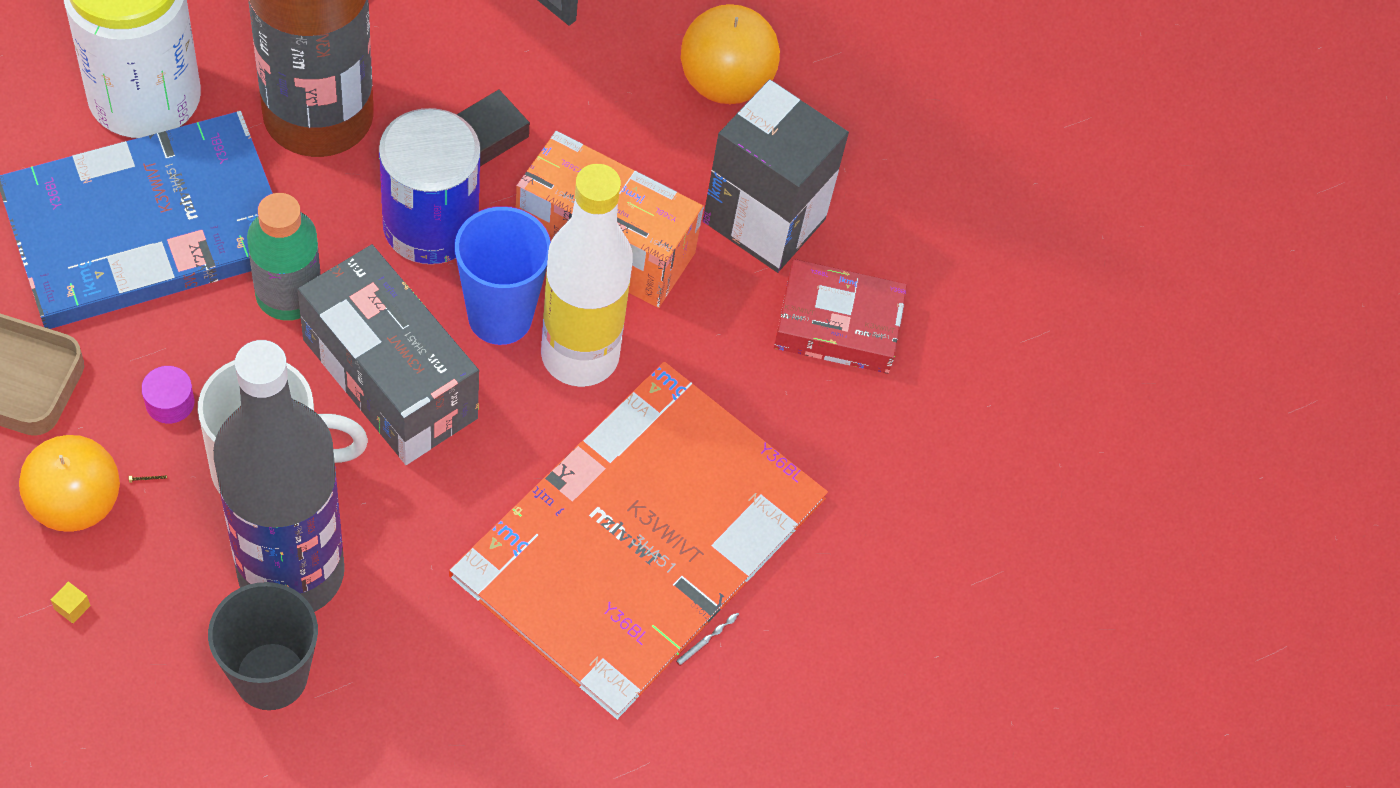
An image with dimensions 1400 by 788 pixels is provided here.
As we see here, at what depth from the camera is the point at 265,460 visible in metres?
1.404

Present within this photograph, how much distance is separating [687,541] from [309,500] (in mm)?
310

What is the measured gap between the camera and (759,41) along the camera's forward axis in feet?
5.865

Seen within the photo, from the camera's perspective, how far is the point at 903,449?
5.583 feet

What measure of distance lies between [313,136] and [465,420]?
0.269 metres

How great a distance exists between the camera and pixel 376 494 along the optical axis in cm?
164.0

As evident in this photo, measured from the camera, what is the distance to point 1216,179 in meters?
1.853

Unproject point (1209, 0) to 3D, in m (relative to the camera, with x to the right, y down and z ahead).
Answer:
(0.441, -0.340, 1.944)

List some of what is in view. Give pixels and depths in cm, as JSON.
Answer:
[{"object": "bottle", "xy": [282, 255], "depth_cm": 162.9}]

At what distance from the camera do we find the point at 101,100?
172.9cm

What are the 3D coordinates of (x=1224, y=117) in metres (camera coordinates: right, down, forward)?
(0.440, -0.232, 1.884)

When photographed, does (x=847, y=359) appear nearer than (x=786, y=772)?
No

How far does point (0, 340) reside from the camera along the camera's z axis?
166.7 cm

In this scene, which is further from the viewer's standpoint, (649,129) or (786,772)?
(649,129)

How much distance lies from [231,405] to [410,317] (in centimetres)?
14.3

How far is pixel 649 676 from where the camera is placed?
158.0 centimetres

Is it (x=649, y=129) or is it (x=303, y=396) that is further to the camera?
(x=649, y=129)

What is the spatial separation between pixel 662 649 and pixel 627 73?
513 millimetres
